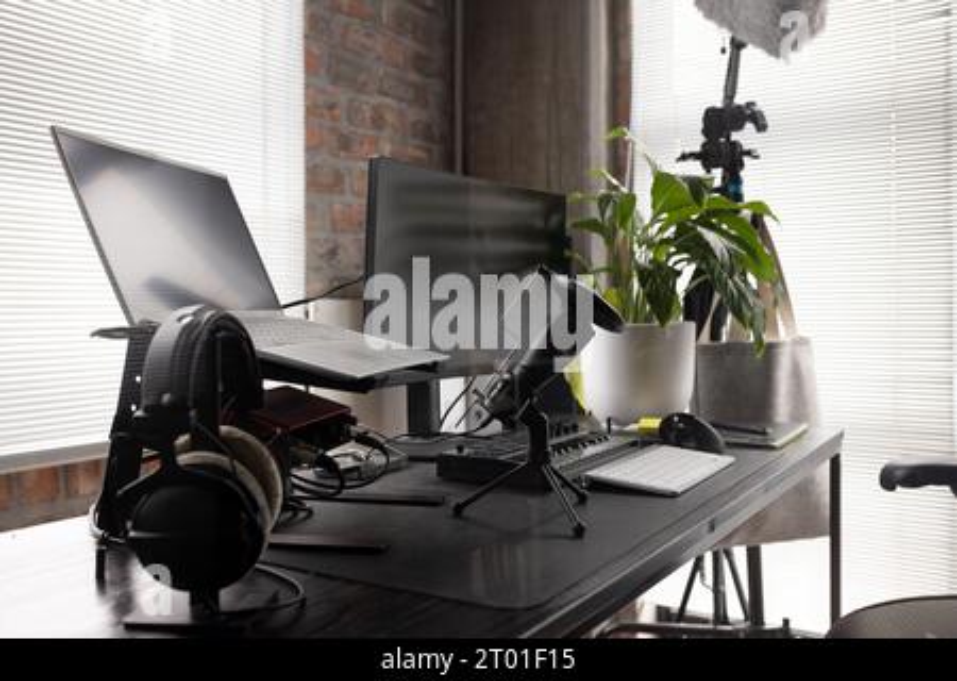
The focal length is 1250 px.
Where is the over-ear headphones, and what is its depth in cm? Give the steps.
Pixel: (200, 456)
Opposite edges: (200, 307), (203, 592)
Size in pixels = √((203 - 200)² + (592 - 307)²) = 285 px
Physical size ≈ 23.5 cm
Depth = focal length · physical size / size in pixels = 1250 · 23.5 / 285 = 103.1 cm
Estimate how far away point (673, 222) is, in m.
1.917
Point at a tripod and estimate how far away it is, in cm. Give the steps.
Pixel: (536, 469)
Opposite edges: (519, 413), (577, 537)
Size in pixels = √((577 - 519)² + (537 - 413)²) = 137 px
Physical size ≈ 15.0 cm
Depth = focal length · physical size / size in pixels = 1250 · 15.0 / 137 = 136.9 cm
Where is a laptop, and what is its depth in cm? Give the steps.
Pixel: (205, 260)
Opposite edges: (52, 128), (434, 367)
Size in pixels = √((434 - 52)² + (367 - 128)²) = 451 px
Physical size ≈ 48.6 cm
Depth = focal length · physical size / size in pixels = 1250 · 48.6 / 451 = 134.7 cm
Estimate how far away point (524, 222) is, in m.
1.907
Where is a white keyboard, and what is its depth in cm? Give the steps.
Pixel: (662, 471)
Opposite edges: (585, 475), (732, 462)
Size in pixels = √((732 - 585)² + (475 - 462)²) = 148 px
Physical size ≈ 17.7 cm
Depth = focal length · physical size / size in pixels = 1250 · 17.7 / 148 = 149.5 cm
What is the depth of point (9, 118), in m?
1.792
